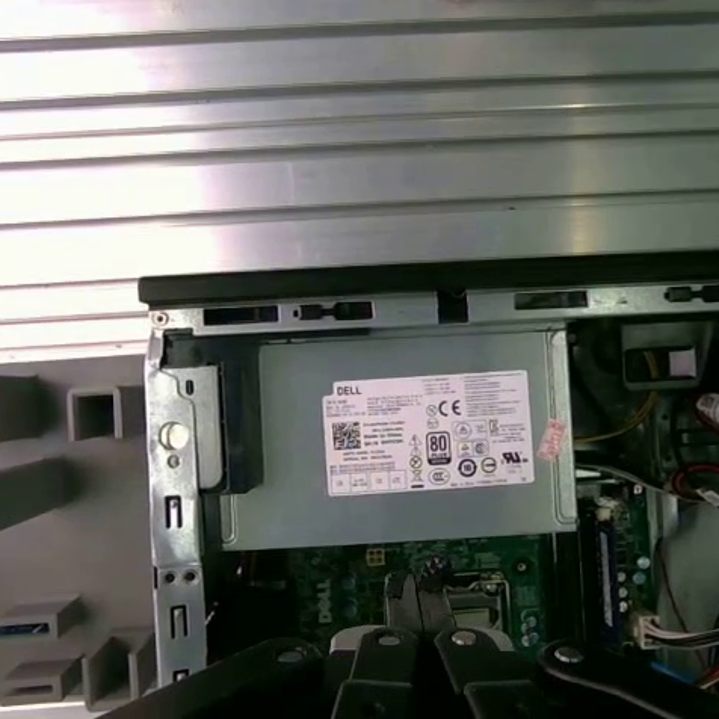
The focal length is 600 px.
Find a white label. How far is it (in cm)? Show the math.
Position in the image: (441, 431)
Endpoints: (325, 440), (530, 426)
Size in the image = sqrt((530 - 325)^2 + (440 - 426)^2) = 205 px
True size: about 7.7 cm
Depth = focal length * true size / size in the image = 600 * 7.7 / 205 = 22.5 cm
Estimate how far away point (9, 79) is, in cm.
38.2
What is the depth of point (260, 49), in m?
0.385
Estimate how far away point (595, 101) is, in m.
0.389
